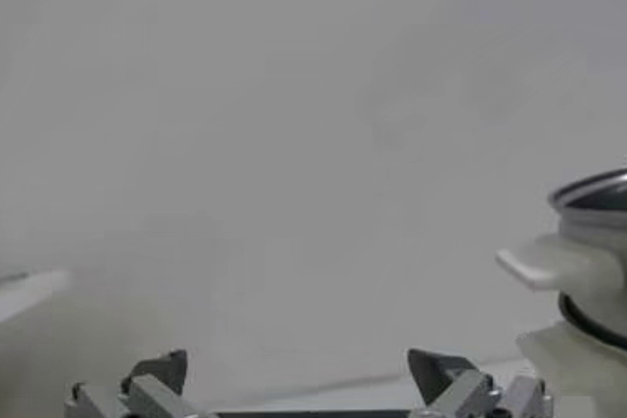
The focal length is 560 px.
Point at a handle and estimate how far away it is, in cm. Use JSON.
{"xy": [557, 264], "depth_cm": 30.0}
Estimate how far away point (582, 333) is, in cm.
31.9
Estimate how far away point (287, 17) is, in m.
0.644
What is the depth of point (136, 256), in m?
0.708
